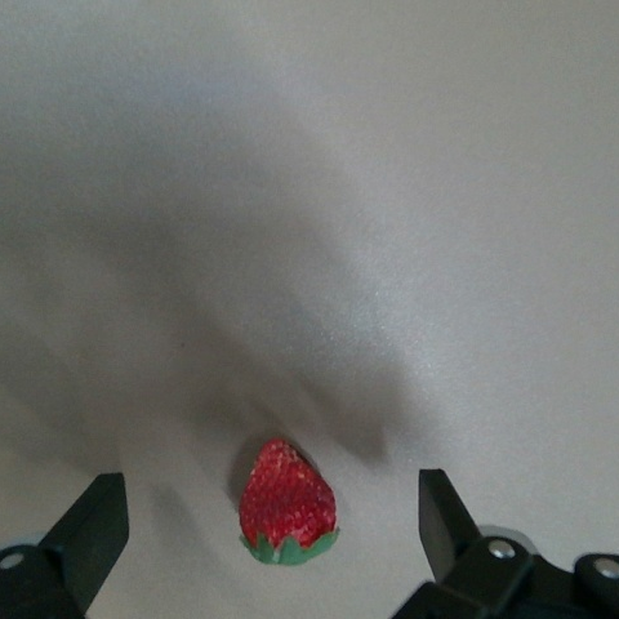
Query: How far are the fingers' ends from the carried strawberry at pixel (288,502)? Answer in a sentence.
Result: The carried strawberry at pixel (288,502) lies roughly 1.5 centimetres from the fingertips.
